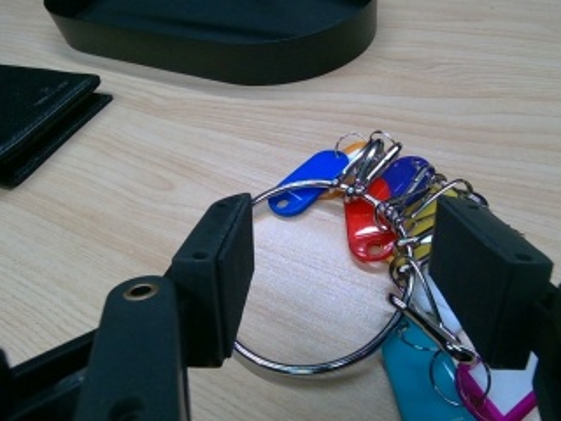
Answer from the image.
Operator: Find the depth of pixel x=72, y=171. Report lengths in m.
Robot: 0.228
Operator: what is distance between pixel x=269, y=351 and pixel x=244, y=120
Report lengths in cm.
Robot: 14.4
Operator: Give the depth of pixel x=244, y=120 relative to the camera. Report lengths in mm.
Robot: 236
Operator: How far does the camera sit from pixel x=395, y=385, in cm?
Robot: 12.2
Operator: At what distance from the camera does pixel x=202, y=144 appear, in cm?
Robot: 22.6
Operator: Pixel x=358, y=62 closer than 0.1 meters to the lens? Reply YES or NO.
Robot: NO
